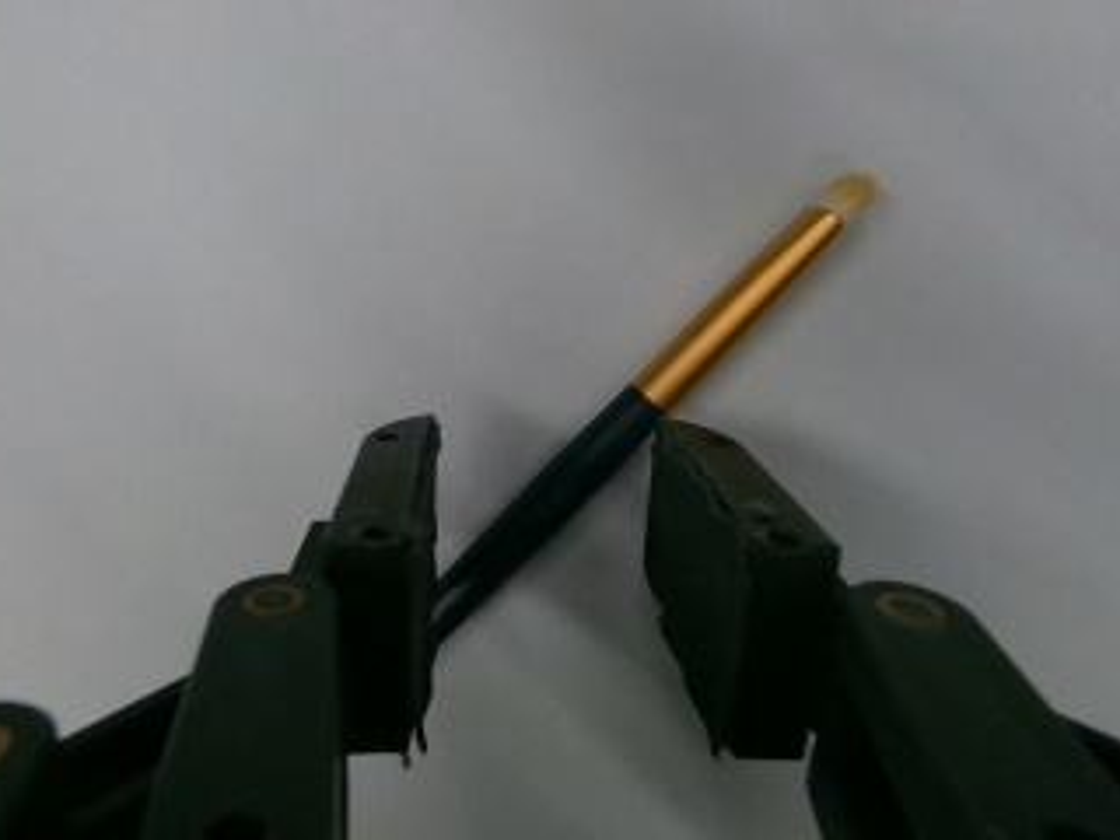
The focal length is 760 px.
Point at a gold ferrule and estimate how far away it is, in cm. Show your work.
Pixel: (722, 323)
Edges: (650, 398), (829, 211)
Span in pixels = √((829 - 650)² + (398 - 211)²) = 259 px
Actual span ≈ 3.5 cm
Depth = focal length · actual span / span in pixels = 760 · 3.5 / 259 = 10.3 cm
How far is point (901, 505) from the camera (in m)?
0.108
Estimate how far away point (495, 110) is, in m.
0.113
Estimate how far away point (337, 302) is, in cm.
11.7
